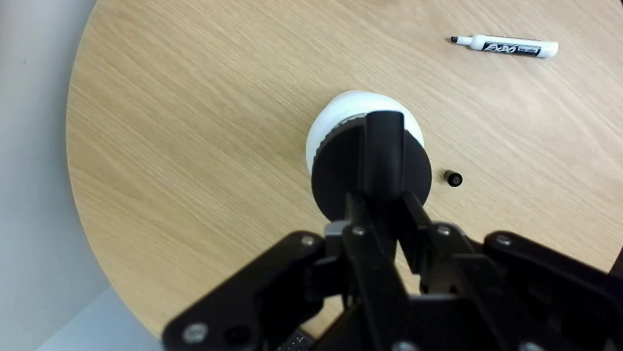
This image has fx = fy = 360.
Identify whichever of the point at [50, 132] and the point at [371, 284] lies farther from the camera. The point at [50, 132].
In this picture, how far from the camera is the point at [142, 275]? Report lengths in millimeters. 544 millimeters.
Compute the depth of the point at [469, 16] in camera coordinates. Report lengths in millimeters. 417 millimeters.
How far away from the viewer does the point at [549, 165] sit? Report lengths in millimeters. 452 millimeters.
Is the point at [75, 317] in front of the point at [434, 321], as seen from the camera? No.
